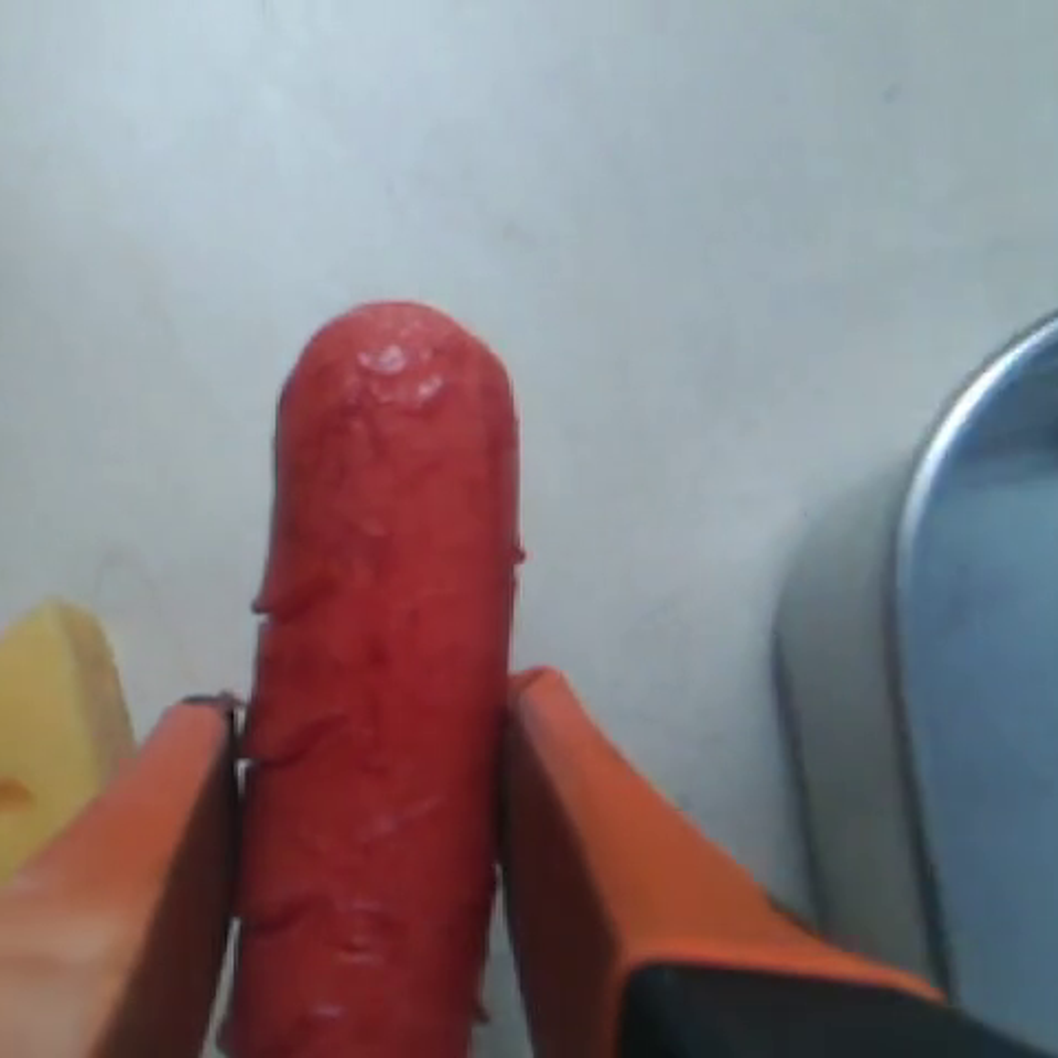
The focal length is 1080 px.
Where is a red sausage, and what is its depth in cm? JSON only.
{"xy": [395, 552], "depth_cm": 10.2}
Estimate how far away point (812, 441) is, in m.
0.19
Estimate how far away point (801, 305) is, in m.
0.19
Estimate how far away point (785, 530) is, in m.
0.19
